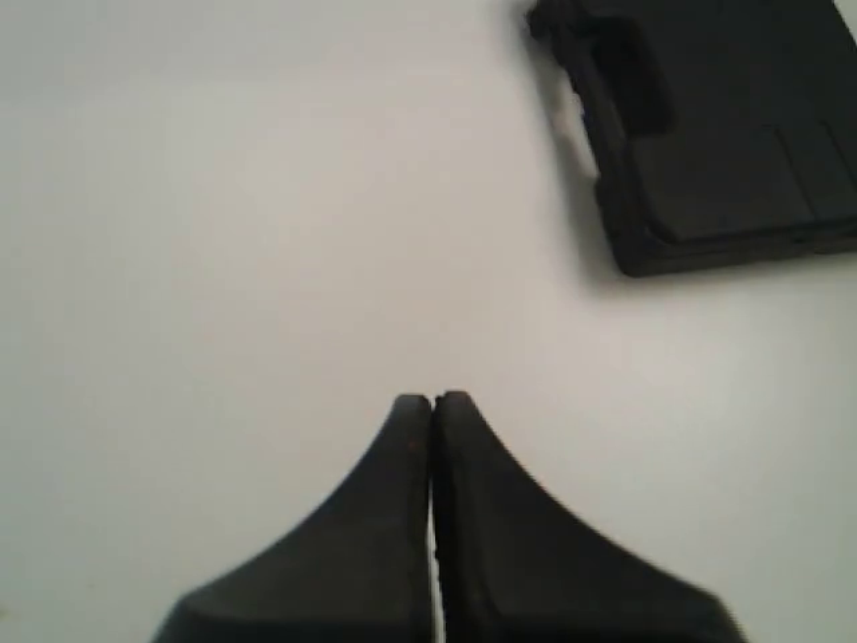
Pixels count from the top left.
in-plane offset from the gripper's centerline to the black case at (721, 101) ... Right: 0.198 m, then up: 0.035 m.
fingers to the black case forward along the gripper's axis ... 0.366 m.
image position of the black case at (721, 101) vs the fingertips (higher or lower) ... Higher.
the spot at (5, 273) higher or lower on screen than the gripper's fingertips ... Higher.
